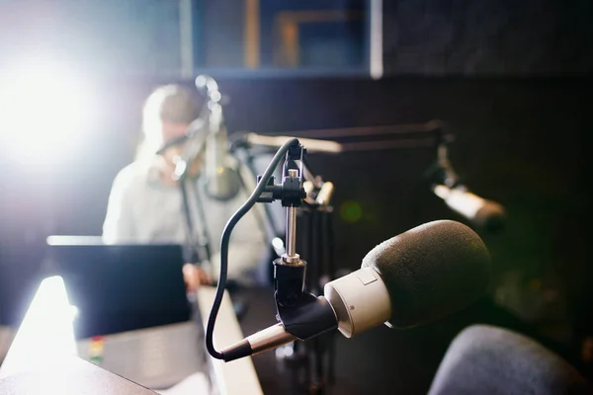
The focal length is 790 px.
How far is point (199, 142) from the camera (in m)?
1.534
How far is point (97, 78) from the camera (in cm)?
201.5
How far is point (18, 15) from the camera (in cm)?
167.0
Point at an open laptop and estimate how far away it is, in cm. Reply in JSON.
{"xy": [129, 309], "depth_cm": 155.1}
